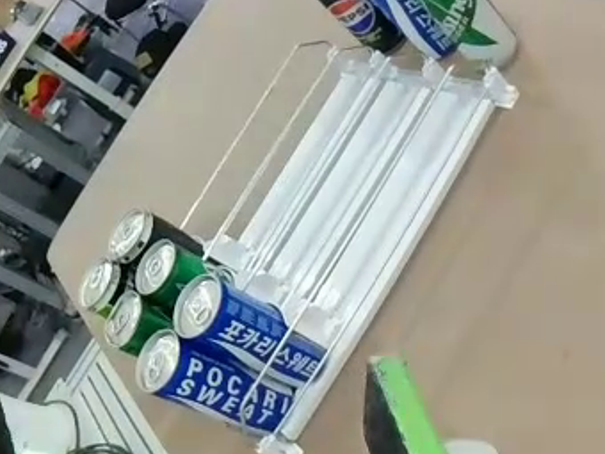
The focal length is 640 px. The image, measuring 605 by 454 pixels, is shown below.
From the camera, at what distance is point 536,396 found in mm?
421

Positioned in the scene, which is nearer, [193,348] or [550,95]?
[193,348]

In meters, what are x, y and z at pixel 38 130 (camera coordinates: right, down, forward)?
(-1.152, -0.423, 2.645)

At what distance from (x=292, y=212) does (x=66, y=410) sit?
2.108 ft

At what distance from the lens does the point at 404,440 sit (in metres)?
0.112

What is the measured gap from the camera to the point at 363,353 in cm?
53.7

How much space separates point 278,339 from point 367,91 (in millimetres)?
309

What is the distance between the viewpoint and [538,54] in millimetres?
554

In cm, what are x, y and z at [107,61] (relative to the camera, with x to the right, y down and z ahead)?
(-103.7, -89.4, 328.3)

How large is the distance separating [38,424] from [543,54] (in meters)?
0.920

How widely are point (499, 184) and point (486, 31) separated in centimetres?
13.8

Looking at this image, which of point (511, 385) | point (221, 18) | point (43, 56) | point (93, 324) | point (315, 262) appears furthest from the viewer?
point (43, 56)

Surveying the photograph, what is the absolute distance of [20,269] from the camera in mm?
2806

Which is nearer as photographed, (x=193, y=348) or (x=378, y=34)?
(x=193, y=348)

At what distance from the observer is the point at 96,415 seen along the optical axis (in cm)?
100.1

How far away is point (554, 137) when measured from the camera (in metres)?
0.504

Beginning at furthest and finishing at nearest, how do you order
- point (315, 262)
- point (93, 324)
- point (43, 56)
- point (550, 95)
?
point (43, 56)
point (93, 324)
point (315, 262)
point (550, 95)

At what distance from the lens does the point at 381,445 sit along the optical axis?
0.124 m

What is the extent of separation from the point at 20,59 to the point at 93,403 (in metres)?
1.629

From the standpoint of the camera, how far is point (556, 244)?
1.518 feet

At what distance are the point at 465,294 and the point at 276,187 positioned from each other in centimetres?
28.1

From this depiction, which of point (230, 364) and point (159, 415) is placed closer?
point (230, 364)

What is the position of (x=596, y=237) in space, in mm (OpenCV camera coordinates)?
(217, 8, 442)
